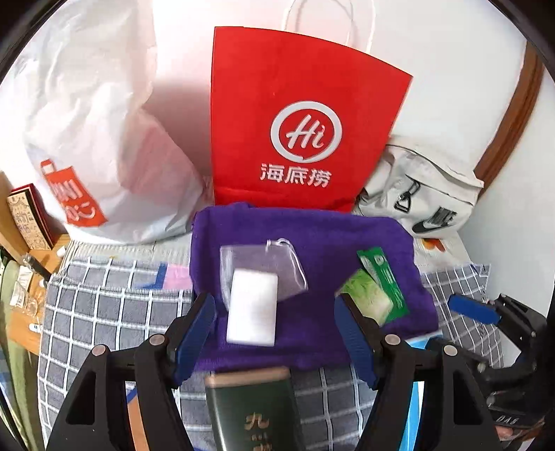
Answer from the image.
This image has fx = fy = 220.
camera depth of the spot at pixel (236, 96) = 20.0 cm
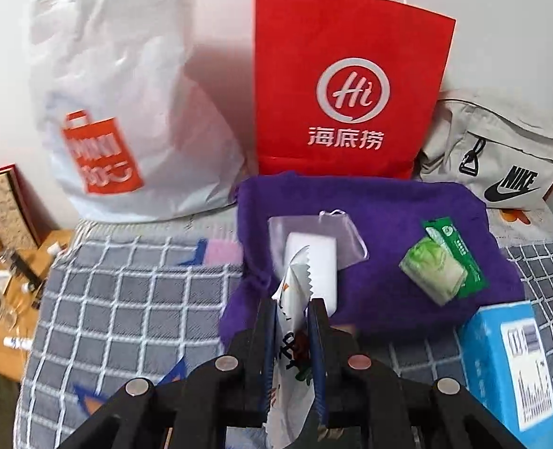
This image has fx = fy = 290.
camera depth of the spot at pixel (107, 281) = 29.6 cm
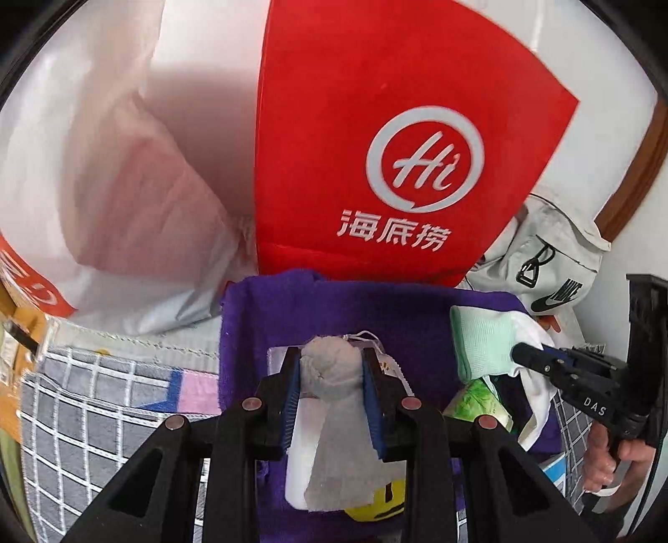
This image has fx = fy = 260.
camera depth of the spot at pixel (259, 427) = 6.8 cm
